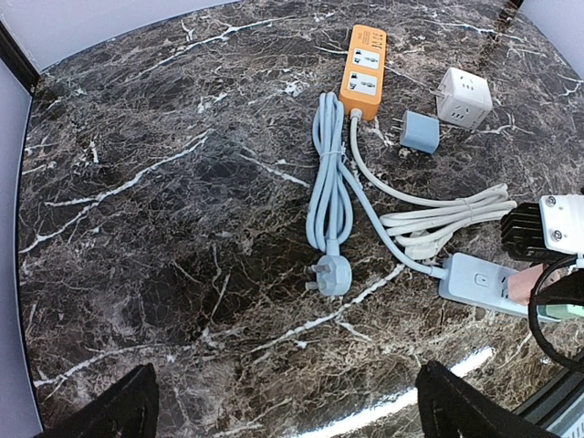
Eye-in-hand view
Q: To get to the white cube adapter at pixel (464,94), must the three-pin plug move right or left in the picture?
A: right
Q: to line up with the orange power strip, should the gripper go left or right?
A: right
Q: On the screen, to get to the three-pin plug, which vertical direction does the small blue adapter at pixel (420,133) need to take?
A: down
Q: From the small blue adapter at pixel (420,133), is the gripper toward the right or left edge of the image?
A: left
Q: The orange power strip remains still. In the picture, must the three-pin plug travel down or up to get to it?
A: up
